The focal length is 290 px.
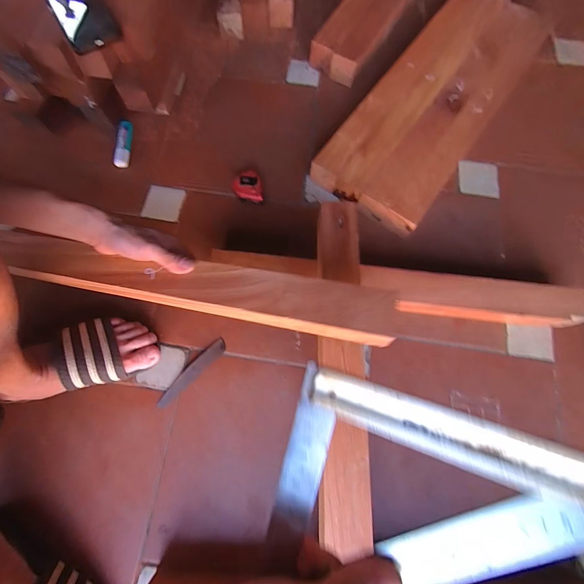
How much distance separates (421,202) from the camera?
0.535 m

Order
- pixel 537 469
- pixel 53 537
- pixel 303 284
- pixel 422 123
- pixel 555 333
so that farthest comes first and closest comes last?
pixel 422 123 → pixel 555 333 → pixel 53 537 → pixel 303 284 → pixel 537 469

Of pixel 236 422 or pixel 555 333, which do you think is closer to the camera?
pixel 236 422

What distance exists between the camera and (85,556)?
1.313 feet

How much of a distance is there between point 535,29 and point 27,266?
1.107 metres

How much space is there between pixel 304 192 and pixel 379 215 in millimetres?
153

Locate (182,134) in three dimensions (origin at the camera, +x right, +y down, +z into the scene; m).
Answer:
(-0.236, -0.333, 0.613)

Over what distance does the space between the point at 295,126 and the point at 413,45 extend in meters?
0.301

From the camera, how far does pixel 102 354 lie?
1.409 ft

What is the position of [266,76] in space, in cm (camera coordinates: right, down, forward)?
(-6.2, -48.9, 66.7)

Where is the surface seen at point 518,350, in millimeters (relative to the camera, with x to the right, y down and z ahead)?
(385, 101, 520)

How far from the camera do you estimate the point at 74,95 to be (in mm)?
534

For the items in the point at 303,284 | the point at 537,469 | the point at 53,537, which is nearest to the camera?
the point at 537,469

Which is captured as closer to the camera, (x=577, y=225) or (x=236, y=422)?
(x=236, y=422)

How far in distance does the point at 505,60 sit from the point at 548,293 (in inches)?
20.78

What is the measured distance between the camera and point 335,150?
0.554 metres

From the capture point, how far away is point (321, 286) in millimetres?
345

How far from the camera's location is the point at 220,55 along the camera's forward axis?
673 mm

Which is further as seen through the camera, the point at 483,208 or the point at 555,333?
the point at 483,208

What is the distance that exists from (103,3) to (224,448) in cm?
72.2

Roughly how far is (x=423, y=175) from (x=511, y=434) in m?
0.495

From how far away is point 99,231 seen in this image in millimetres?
349

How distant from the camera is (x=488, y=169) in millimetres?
617
